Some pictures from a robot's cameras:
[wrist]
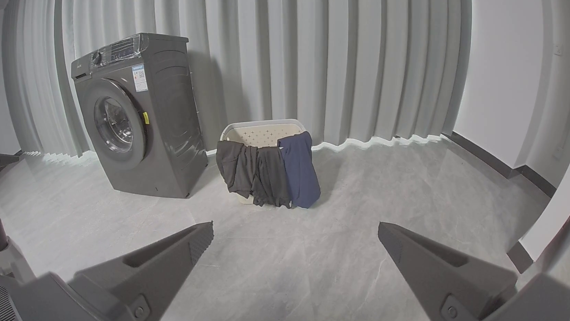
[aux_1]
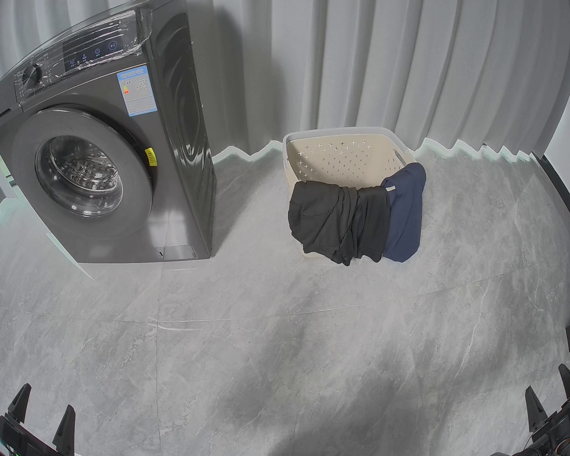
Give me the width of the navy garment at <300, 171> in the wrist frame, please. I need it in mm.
119 millimeters
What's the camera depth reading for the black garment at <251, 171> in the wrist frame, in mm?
722 millimeters
